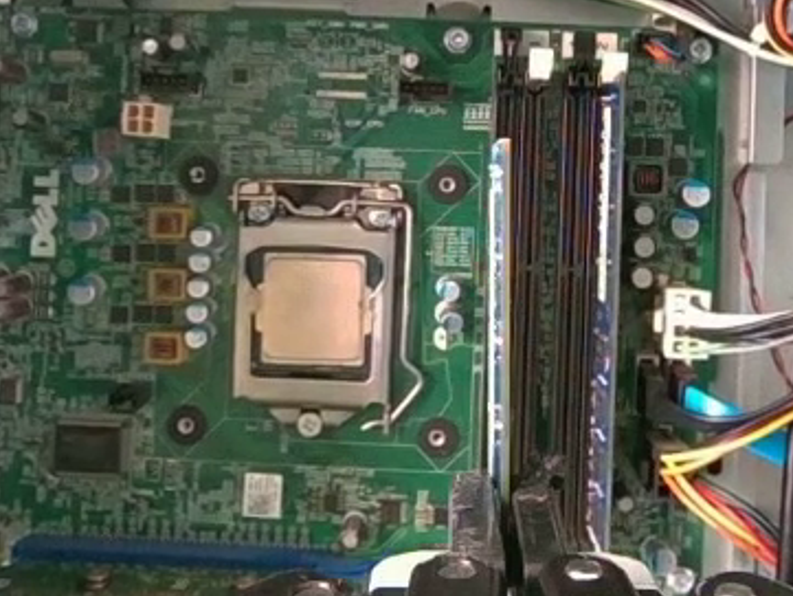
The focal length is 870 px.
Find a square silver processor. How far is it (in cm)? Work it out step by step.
Location: (324, 245)
Edges: (321, 181), (321, 427)
Apparent size = 427 - 181 = 246 px
Physical size ~ 7.3 cm
Depth = focal length * physical size / apparent size = 870 * 7.3 / 246 = 25.8 cm
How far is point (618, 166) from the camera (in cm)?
23.9
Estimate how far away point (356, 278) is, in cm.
25.6
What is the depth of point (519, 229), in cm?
25.4
